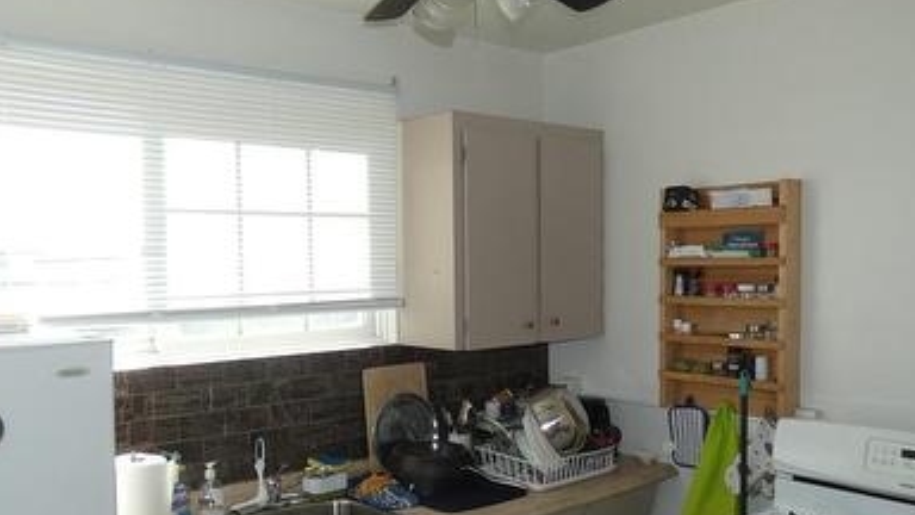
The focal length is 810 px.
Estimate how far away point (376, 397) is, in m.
2.949
